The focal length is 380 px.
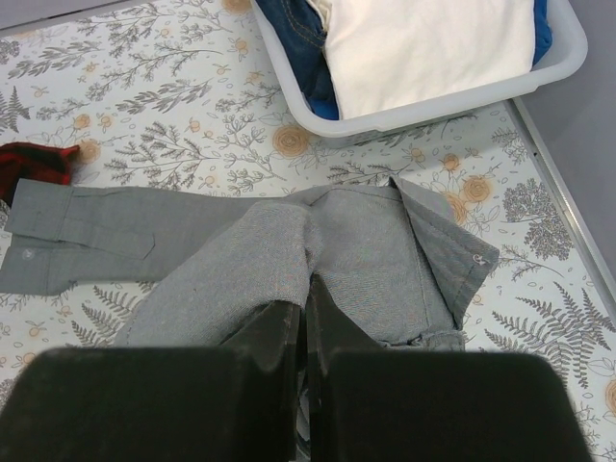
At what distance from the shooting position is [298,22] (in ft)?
1.017

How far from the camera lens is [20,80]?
429mm

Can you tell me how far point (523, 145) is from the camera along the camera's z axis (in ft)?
1.351

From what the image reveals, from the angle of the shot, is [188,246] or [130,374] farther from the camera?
[188,246]

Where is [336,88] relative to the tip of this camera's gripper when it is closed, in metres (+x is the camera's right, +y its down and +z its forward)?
(0.025, -0.144, 0.170)

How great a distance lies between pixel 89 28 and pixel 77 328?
0.352 m

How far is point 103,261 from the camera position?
1.199 feet

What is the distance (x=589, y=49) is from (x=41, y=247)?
572 mm

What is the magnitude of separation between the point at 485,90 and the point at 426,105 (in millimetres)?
51

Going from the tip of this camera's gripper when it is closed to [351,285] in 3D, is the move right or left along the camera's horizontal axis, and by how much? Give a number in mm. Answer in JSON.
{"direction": "right", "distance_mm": 21}

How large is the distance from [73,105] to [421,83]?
0.374 metres

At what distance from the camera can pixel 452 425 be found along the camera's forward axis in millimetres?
30

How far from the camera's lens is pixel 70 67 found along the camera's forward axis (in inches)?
17.08

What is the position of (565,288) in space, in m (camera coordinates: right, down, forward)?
(0.255, 0.053, 0.372)

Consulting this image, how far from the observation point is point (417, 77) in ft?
1.065

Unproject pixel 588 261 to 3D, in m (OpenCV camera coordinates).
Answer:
(0.295, 0.027, 0.393)

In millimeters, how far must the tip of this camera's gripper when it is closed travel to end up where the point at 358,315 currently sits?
33

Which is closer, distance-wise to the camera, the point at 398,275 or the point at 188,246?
the point at 398,275

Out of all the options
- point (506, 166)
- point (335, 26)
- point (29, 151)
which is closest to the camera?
point (335, 26)

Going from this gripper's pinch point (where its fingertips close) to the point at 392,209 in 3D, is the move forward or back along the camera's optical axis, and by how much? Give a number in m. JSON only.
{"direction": "forward", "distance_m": 0.048}

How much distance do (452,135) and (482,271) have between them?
11.28 inches

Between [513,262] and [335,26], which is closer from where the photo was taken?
[335,26]

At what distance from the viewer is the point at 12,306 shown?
1.193 feet

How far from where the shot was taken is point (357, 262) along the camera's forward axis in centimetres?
17.7

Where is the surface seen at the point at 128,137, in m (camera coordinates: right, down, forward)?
(-0.197, -0.107, 0.411)

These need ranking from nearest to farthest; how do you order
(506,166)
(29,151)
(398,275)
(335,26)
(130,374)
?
(130,374) → (398,275) → (335,26) → (29,151) → (506,166)

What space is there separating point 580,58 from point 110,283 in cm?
47.4
